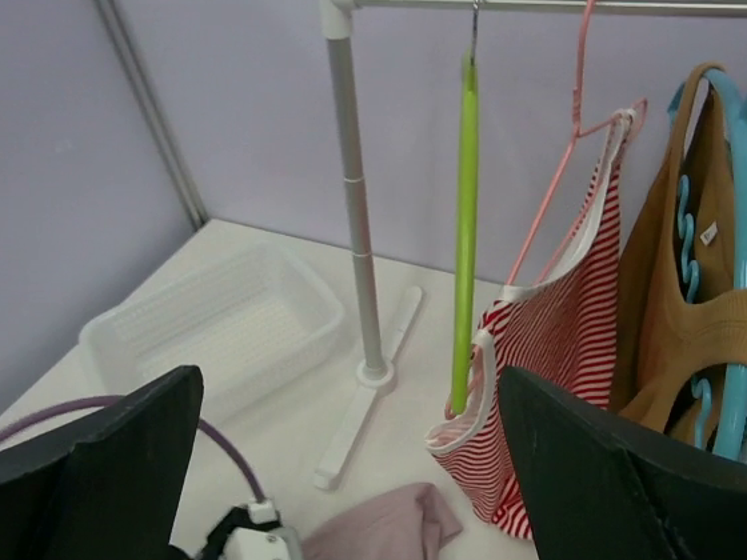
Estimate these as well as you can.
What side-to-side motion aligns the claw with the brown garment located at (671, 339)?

Maybe 0.226 m to the right.

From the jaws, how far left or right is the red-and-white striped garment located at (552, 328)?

For the red-and-white striped garment located at (552, 328): 0.171 m to the right.

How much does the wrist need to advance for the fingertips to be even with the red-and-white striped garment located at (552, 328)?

I'd say 0.191 m.

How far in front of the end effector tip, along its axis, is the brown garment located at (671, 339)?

Something like 0.137 m.

